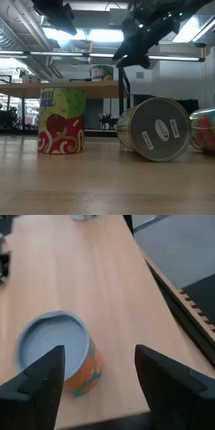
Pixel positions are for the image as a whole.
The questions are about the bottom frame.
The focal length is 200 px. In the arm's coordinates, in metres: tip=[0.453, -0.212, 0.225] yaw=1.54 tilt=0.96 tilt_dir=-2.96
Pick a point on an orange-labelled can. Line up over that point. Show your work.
Orange-labelled can: at (85, 371)
Where the gripper would land: (121, 388)
Offset right in the picture ≈ -0.020 m
Offset up in the picture ≈ 0.003 m
Picture right, in the arm's axes = (cos(yaw), sin(yaw)) = (cos(1.54), sin(1.54)) = (0.031, 1.000)
Picture up, in the arm's axes = (-sin(yaw), cos(yaw)) = (-1.000, 0.031)
Move = offset right × picture right + offset up × picture up = -0.020 × (0.031, 1.000) + 0.003 × (-1.000, 0.031) = (-0.004, -0.020) m
Target = tip + move = (0.453, -0.212) + (-0.004, -0.020) = (0.449, -0.232) m
Distance to move = √((-0.004)² + (-0.020)²) = 0.02040 m
Lined up already (within 0.02 m)? 0.02040 ≥ 0.02, so no
